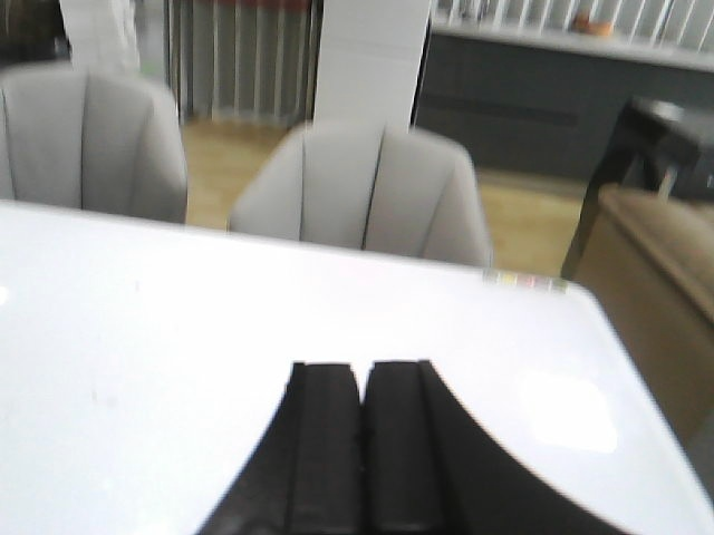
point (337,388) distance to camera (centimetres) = 10.0
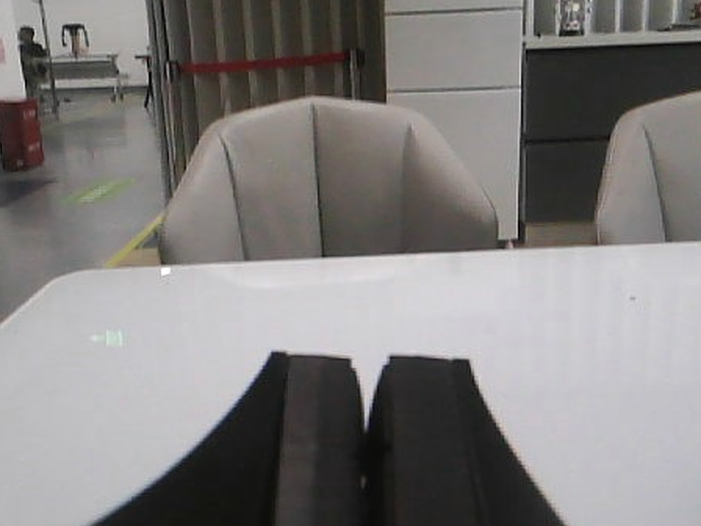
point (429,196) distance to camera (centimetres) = 116.7
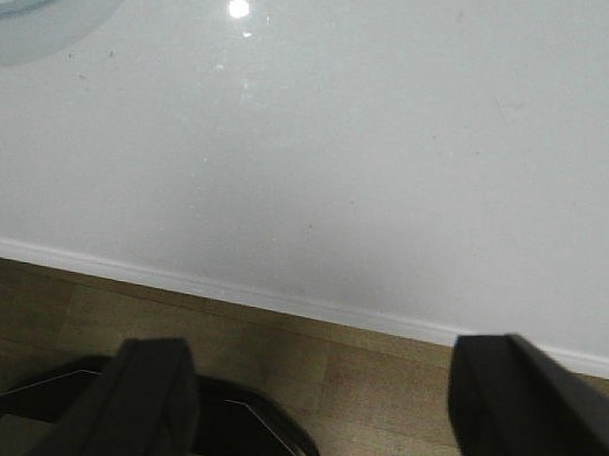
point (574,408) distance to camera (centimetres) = 8.2
